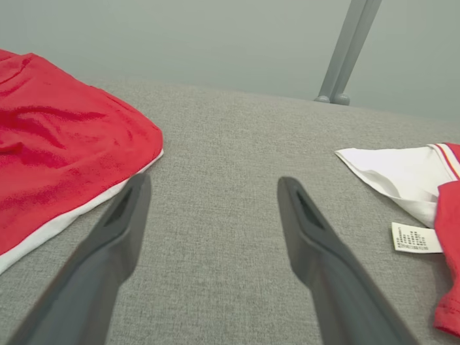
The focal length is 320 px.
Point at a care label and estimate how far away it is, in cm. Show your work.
Position in the image: (415, 239)
Edge pixels: (392, 235), (439, 243)
Span in pixels = √((439 − 392)² + (243 − 235)²) = 48 px
True span ≈ 3.4 cm
Distance = focal length × true span ÷ span in pixels = 320 × 3.4 ÷ 48 = 22.7 cm
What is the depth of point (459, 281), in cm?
19.9
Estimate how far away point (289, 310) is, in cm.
18.6
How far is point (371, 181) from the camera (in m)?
0.282
